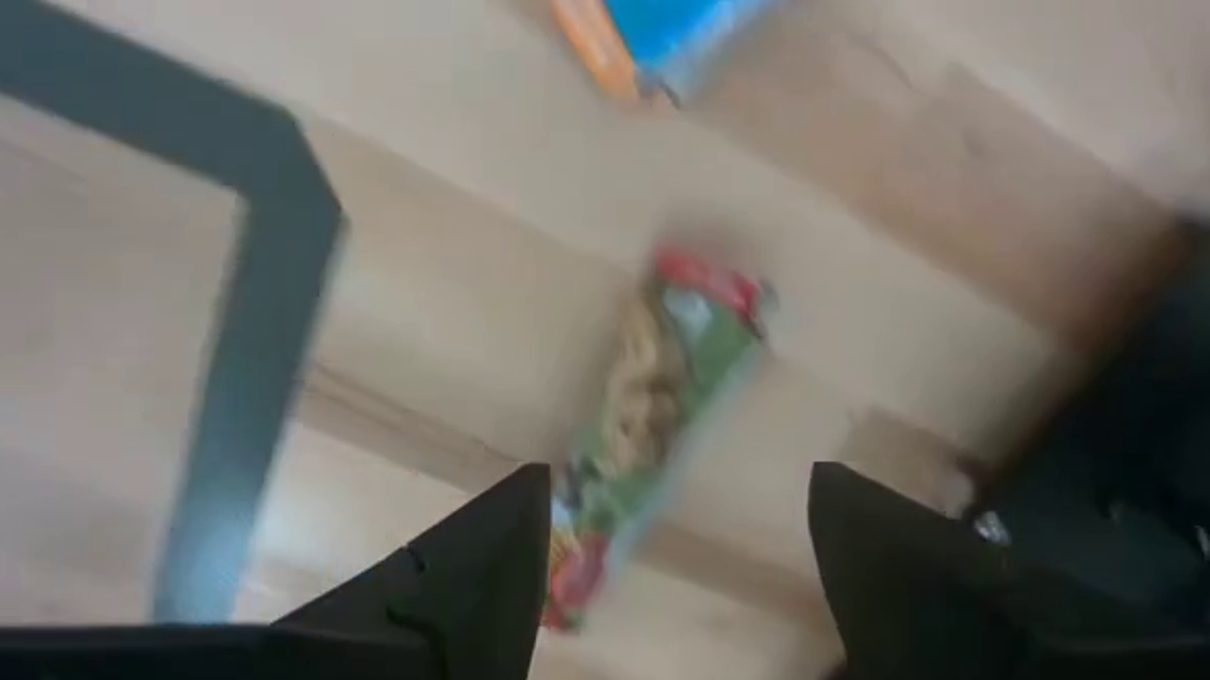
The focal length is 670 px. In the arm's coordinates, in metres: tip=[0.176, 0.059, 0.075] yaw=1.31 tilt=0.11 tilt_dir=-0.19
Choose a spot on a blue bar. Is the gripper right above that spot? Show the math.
Blue bar: pixel (668, 31)
Spot straight below the gripper: (655, 306)
Offset right in the picture ≈ 0.001 m
Offset up in the picture ≈ 0.066 m
Picture right, in the arm's axes = (cos(yaw), sin(yaw)) = (cos(1.31), sin(1.31)) = (0.258, 0.966)
Picture up, in the arm's axes = (-sin(yaw), cos(yaw)) = (-0.966, 0.258)
Move = offset right × picture right + offset up × picture up = 0.001 × (0.258, 0.966) + 0.066 × (-0.966, 0.258) = (-0.063, 0.018) m
New position = tip + move = (0.176, 0.059) + (-0.063, 0.018) = (0.113, 0.077) m
Distance to move = √((-0.063)² + 0.018²) = 0.066 m
Lined up (within 0.02 m)? 0.066 ≥ 0.02, so no
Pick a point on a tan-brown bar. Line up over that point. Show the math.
Tan-brown bar: pixel (637, 421)
Spot straight below the gripper: (655, 306)
Offset right in the picture ≈ -0.004 m
Offset up in the picture ≈ -0.031 m
Picture right, in the arm's axes = (cos(yaw), sin(yaw)) = (cos(1.31), sin(1.31)) = (0.258, 0.966)
Picture up, in the arm's axes = (-sin(yaw), cos(yaw)) = (-0.966, 0.258)
Move = offset right × picture right + offset up × picture up = -0.004 × (0.258, 0.966) + (-0.031) × (-0.966, 0.258) = (0.029, -0.012) m
New position = tip + move = (0.176, 0.059) + (0.029, -0.012) = (0.205, 0.047) m
Distance to move = √(0.029² + (-0.012)²) = 0.031 m
Already lined up (within 0.02 m)? 0.031 ≥ 0.02, so no
